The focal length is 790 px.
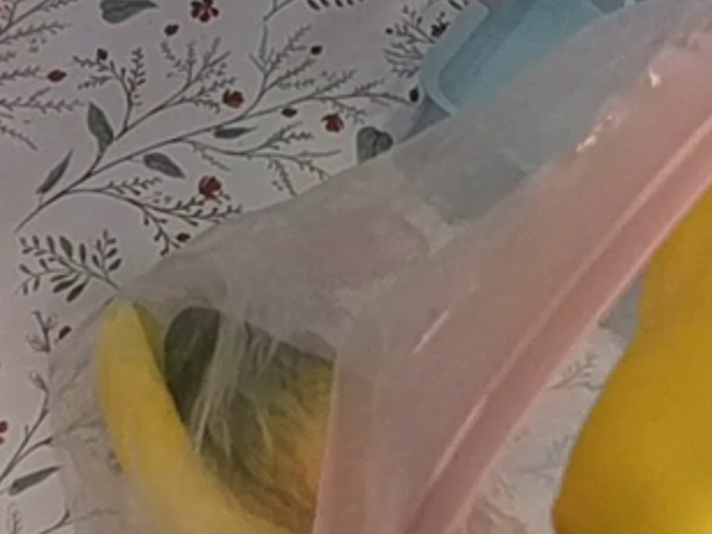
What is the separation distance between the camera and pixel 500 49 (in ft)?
1.507

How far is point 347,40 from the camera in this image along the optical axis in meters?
0.441

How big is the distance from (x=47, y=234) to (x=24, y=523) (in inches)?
5.46

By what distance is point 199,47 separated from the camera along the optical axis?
418 mm

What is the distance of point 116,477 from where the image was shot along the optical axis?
32.0cm

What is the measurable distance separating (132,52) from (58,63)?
0.041 metres

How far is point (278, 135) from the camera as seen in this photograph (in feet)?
1.351

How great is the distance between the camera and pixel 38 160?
376 mm

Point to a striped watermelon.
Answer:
(260, 412)

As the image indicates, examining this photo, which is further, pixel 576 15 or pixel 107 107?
pixel 576 15

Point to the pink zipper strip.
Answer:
[639,197]

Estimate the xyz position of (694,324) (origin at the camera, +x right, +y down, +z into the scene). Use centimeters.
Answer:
(4.3, 0.8, 9.4)

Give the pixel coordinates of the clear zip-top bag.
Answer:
(463, 257)

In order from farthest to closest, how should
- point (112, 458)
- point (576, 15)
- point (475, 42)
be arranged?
1. point (576, 15)
2. point (475, 42)
3. point (112, 458)

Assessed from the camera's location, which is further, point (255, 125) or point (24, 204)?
point (255, 125)

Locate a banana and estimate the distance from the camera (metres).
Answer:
[176, 463], 0.290 metres

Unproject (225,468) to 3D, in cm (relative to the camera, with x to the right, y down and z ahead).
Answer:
(-4.9, 7.6, 28.7)

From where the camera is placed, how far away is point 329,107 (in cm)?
42.5

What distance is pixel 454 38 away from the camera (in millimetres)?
355

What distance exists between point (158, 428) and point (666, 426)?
0.238 m

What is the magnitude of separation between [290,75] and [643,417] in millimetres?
362
